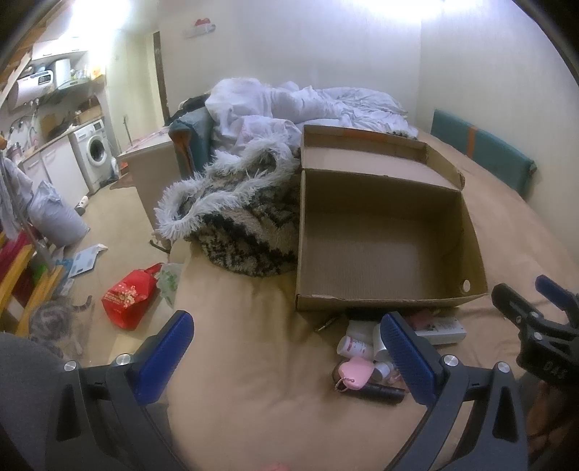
[request] Which sits further from the lens, the shaggy patterned throw at pixel (246, 221) or the white duvet at pixel (290, 105)? Use a full sentence.
[reply] Between the white duvet at pixel (290, 105) and the shaggy patterned throw at pixel (246, 221), the object deeper in the scene is the white duvet.
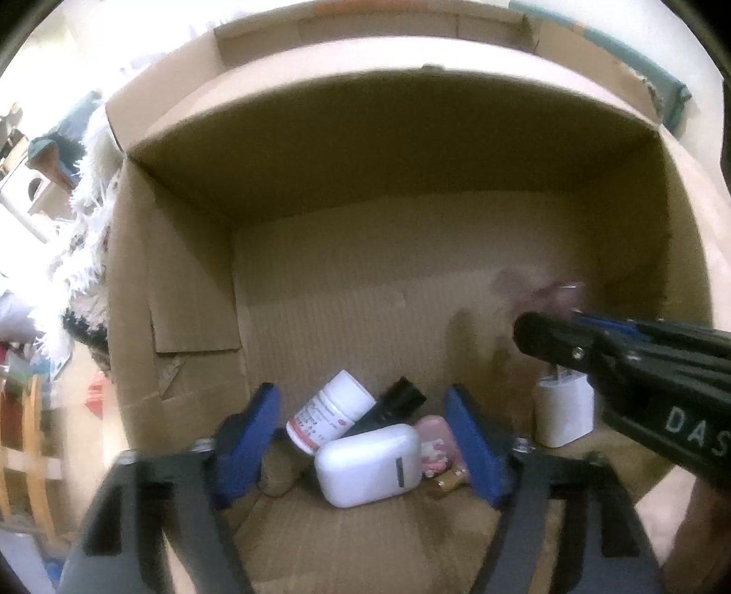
[request] Which sits further from the lens, the white pill bottle at pixel (331, 413) or the cardboard box at pixel (179, 281)? Use a full sentence.
[reply] Between the cardboard box at pixel (179, 281) and the white pill bottle at pixel (331, 413), the object deeper in the scene is the white pill bottle.
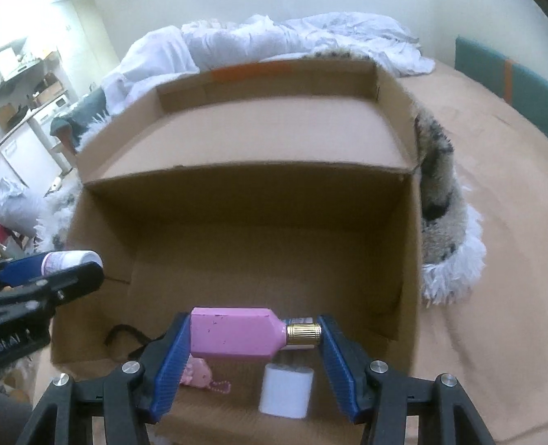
[request] Which sits further from the lens, the pink bottle at pixel (236, 333) or the pink keychain charm at pixel (199, 374)? Use a full sentence.
[reply] Between the pink keychain charm at pixel (199, 374) and the pink bottle at pixel (236, 333), the object deeper in the scene is the pink keychain charm.
